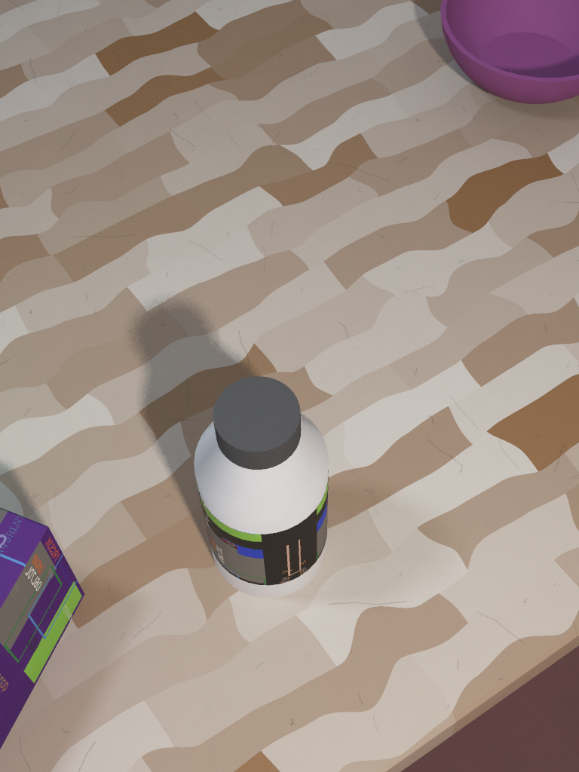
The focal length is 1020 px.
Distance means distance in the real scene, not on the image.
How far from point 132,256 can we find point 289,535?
210 mm

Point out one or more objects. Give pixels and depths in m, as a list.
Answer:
- bottle (264,488): 0.357 m

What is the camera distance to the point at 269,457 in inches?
13.58

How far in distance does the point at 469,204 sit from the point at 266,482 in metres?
0.251

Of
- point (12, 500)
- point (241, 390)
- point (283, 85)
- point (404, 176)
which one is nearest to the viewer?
point (241, 390)

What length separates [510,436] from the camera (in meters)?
0.468

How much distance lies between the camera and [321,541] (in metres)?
0.413

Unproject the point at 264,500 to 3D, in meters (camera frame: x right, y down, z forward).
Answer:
(-0.009, 0.041, 0.359)

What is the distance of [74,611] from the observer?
426 millimetres

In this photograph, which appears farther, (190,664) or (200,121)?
(200,121)

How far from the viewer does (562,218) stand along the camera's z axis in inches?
21.12

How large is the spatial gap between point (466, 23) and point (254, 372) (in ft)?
0.853

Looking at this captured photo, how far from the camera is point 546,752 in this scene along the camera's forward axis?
124.6 cm

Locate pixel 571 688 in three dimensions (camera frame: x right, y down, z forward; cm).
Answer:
(35.6, 38.2, 128.6)

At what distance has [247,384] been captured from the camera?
1.163 ft

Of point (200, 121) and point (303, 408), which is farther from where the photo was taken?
point (200, 121)

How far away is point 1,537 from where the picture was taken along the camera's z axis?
0.370m

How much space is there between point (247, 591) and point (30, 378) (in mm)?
154
